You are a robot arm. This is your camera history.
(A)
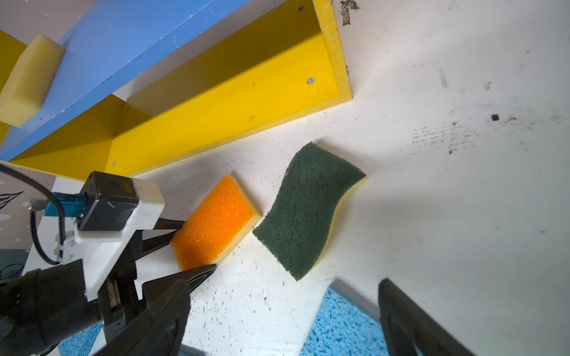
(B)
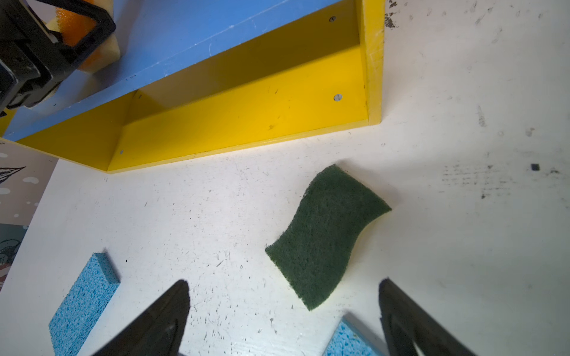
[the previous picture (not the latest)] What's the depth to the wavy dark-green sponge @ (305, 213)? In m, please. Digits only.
0.191
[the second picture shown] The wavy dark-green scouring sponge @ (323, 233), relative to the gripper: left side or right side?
right
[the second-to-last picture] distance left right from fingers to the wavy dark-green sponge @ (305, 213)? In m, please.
right: 0.019
